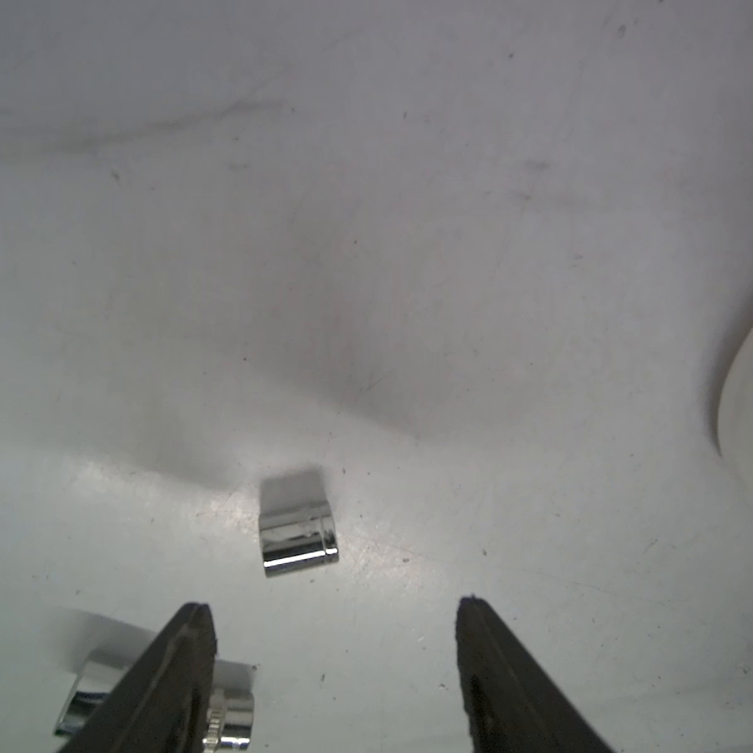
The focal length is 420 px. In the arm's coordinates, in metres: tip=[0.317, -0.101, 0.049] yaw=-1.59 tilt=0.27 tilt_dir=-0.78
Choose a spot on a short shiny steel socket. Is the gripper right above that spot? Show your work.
Short shiny steel socket: pixel (296, 531)
Going straight down, the gripper lands at: (299, 539)
Error right in the image ≈ 0.000 m
Error up in the image ≈ 0.001 m
Image right, in the arm's axes = (cos(yaw), sin(yaw)) = (cos(-1.59), sin(-1.59)) = (-0.019, -1.000)
Image up, in the arm's axes = (-sin(yaw), cos(yaw)) = (1.000, -0.019)
Move = error right * image right + error up * image up = 0.000 * (-0.019, -1.000) + 0.001 * (1.000, -0.019) = (0.001, 0.000) m
Target = tip + move = (0.317, -0.101) + (0.001, 0.000) = (0.318, -0.101) m
Distance to move = sqrt(0.001^2 + 0.000^2) = 0.001 m
Lined up (within 0.02 m)? 0.001 < 0.02, so yes
